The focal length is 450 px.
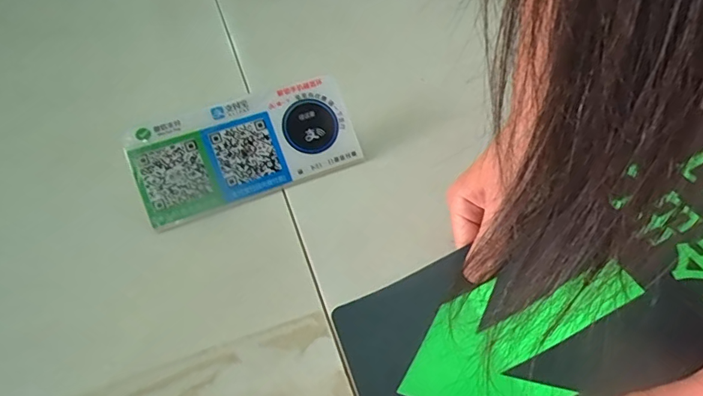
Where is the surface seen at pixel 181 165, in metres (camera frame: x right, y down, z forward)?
(-0.149, -0.029, 0.400)

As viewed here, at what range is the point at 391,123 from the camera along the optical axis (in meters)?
0.497

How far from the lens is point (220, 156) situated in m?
0.405

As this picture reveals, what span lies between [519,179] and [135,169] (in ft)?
1.011

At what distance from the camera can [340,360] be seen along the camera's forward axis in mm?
287

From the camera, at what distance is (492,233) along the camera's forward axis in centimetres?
30.2

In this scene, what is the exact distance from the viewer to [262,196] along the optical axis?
16.20 inches

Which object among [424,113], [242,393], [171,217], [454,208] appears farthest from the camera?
[424,113]

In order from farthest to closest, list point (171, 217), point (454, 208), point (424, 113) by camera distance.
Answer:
1. point (424, 113)
2. point (171, 217)
3. point (454, 208)

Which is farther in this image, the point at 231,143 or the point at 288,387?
the point at 231,143

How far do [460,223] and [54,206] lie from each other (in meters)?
0.681

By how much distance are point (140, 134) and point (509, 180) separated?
30.4 centimetres

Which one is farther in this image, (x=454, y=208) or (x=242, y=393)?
(x=454, y=208)

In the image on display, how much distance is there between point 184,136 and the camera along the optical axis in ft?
1.307

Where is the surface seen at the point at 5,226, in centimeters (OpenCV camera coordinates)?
(-52.7, 4.4, 69.9)

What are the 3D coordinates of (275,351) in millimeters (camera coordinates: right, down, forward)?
(-49, 99, 295)

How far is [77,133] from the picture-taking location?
3.732 feet

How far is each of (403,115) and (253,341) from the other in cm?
30.7

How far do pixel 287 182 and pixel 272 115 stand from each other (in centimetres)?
6.4

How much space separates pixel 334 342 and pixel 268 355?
43 millimetres

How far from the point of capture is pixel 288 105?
0.425m

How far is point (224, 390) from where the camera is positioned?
0.914ft
